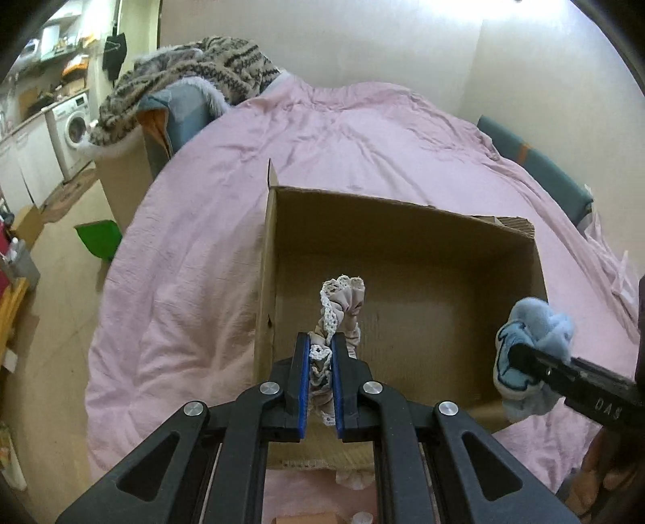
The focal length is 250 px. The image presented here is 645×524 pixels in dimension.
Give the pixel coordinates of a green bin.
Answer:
(99, 242)

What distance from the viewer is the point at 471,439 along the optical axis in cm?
4.9

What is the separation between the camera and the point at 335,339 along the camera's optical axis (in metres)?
0.12

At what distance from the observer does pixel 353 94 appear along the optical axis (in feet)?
3.60

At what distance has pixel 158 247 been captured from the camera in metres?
0.27

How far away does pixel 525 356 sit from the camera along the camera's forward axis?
0.12 metres

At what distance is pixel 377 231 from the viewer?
0.21 meters

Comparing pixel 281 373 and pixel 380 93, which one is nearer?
pixel 281 373

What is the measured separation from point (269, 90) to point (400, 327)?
862 mm

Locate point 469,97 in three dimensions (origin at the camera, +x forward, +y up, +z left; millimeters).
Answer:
(1216, 1281, -1081)

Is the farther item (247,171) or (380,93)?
(380,93)

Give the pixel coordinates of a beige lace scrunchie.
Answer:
(341, 306)

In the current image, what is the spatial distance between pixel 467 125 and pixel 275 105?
1.08 m

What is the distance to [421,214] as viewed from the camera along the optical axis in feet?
0.61

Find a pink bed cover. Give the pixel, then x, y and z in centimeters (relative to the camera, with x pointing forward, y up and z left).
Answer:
[194,258], at (28.8, 2.0, 16.0)

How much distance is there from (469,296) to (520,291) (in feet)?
0.23

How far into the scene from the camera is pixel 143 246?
0.26 m

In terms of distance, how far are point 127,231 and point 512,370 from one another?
0.46 metres

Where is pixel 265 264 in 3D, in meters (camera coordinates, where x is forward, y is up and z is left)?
(0.147, 0.006, 0.033)

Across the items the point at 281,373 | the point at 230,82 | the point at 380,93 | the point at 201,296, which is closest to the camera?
the point at 281,373
